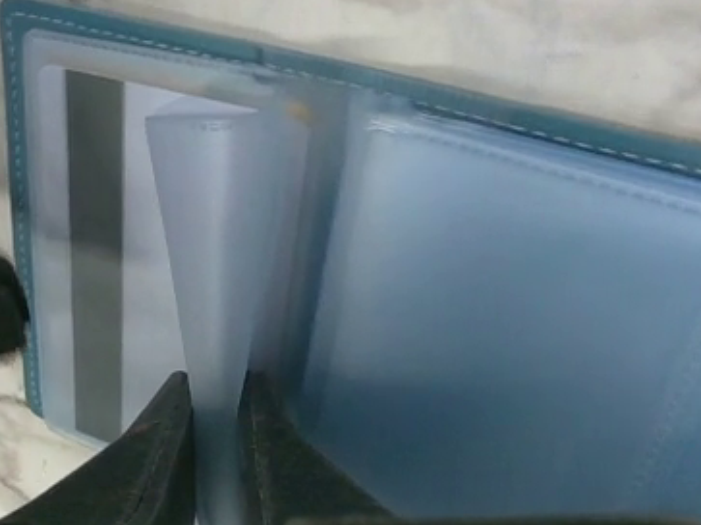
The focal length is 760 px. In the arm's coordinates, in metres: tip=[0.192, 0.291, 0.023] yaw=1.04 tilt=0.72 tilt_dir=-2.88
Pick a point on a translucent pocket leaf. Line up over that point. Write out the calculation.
Translucent pocket leaf: pixel (226, 188)
Going straight down, the gripper lands at: (226, 386)
Error right in the image ~ 0.000 m
Error up in the image ~ 0.041 m
Image right, in the arm's axes = (cos(yaw), sin(yaw)) = (cos(1.04), sin(1.04)) = (0.506, 0.862)
Image up, in the arm's axes = (-sin(yaw), cos(yaw)) = (-0.862, 0.506)
Move = error right * image right + error up * image up = 0.000 * (0.506, 0.862) + 0.041 * (-0.862, 0.506) = (-0.035, 0.021) m
Target = tip + move = (0.192, 0.291) + (-0.035, 0.021) = (0.157, 0.312) m
Distance to move = sqrt((-0.035)**2 + 0.021**2) = 0.041 m
Lined up to begin with (within 0.02 m)? 0.041 >= 0.02, so no
